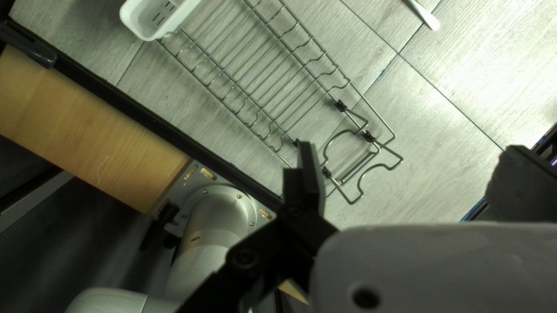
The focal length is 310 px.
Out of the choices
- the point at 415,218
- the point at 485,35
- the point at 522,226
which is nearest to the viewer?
the point at 522,226

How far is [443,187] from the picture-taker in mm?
558

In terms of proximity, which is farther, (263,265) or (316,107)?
(316,107)

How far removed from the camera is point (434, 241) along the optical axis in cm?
7.6

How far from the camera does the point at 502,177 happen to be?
0.141 metres

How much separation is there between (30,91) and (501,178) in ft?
1.824

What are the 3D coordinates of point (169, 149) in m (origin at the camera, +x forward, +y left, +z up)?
(0.492, 0.168, 0.012)

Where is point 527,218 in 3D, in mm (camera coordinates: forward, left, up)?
(126, -101, -25)

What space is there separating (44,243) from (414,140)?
2.310 feet

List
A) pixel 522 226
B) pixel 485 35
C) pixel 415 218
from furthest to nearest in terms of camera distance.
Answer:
pixel 415 218 → pixel 485 35 → pixel 522 226

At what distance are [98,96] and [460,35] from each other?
54.6cm

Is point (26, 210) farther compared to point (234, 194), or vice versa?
point (26, 210)

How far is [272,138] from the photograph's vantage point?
0.498 metres

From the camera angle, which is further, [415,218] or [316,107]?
[415,218]

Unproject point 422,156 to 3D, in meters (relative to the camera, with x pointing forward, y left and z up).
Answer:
(0.535, -0.250, 0.000)

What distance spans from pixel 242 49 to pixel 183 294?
12.95 inches

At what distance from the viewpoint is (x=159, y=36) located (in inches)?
14.53

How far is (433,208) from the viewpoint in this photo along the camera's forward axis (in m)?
0.570

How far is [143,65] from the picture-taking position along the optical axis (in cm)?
44.9

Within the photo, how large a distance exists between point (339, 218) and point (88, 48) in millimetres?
474

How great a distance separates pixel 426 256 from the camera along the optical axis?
2.87 inches

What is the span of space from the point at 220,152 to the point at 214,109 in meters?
0.069

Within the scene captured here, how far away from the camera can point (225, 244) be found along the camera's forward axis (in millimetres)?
367
